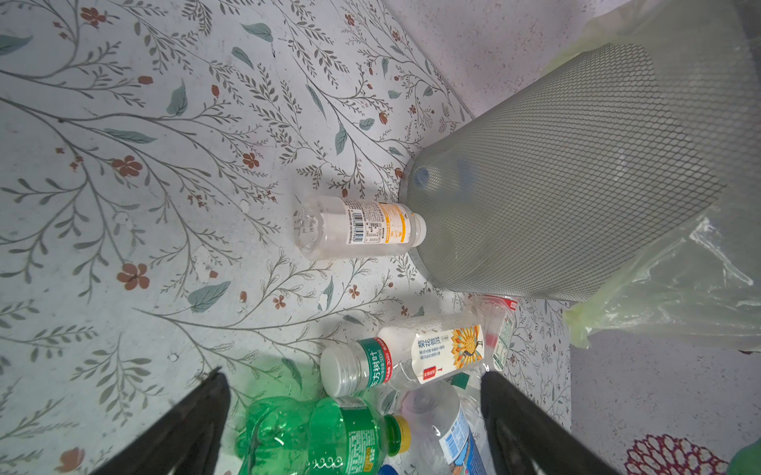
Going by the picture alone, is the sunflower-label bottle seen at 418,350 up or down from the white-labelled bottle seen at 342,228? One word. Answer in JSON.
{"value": "down"}
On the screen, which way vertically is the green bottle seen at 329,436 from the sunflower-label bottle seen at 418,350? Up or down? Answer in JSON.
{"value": "down"}
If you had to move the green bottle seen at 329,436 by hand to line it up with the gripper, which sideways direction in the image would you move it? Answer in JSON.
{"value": "right"}
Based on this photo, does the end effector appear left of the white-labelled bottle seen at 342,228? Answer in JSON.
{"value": false}
